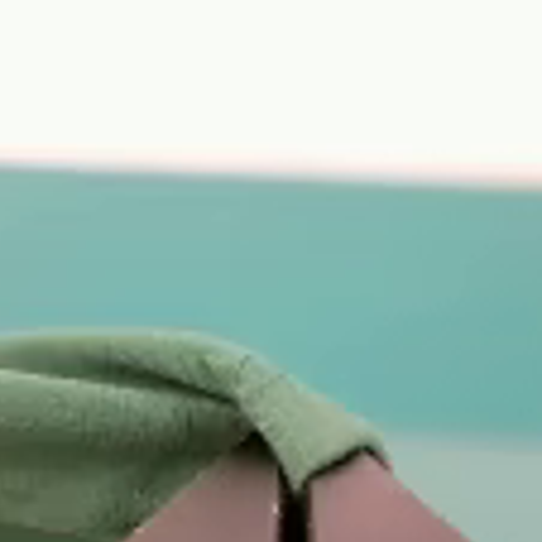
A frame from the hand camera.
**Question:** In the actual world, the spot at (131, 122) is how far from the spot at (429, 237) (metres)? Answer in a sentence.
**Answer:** From the spot at (131, 122) to the spot at (429, 237) it is 0.296 meters.

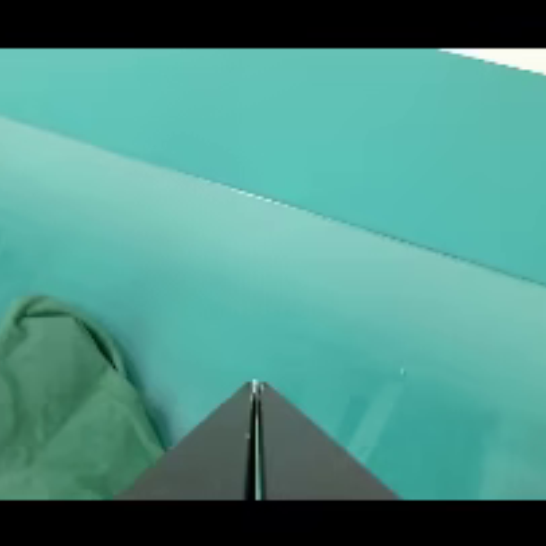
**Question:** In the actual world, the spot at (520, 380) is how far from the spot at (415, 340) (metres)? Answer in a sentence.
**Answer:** From the spot at (520, 380) to the spot at (415, 340) it is 0.106 meters.

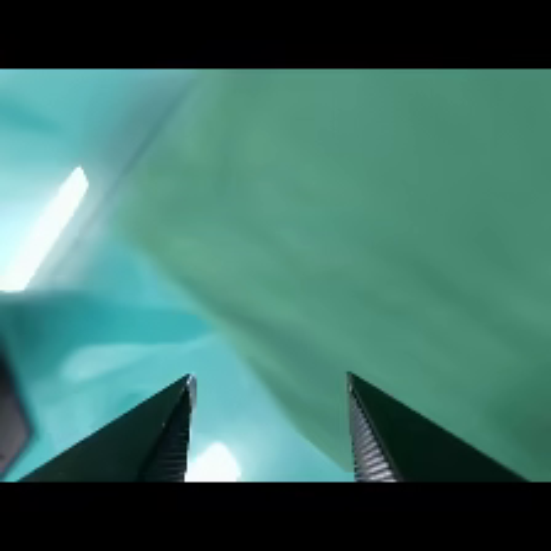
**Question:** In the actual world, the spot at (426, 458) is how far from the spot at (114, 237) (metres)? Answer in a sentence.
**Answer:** From the spot at (426, 458) to the spot at (114, 237) it is 0.290 meters.

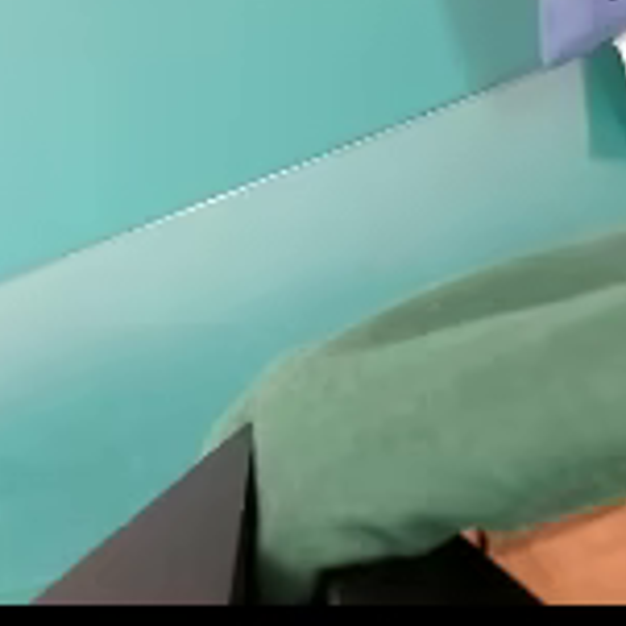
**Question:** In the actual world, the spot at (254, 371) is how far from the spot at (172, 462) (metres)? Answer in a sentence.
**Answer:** From the spot at (254, 371) to the spot at (172, 462) it is 0.073 meters.

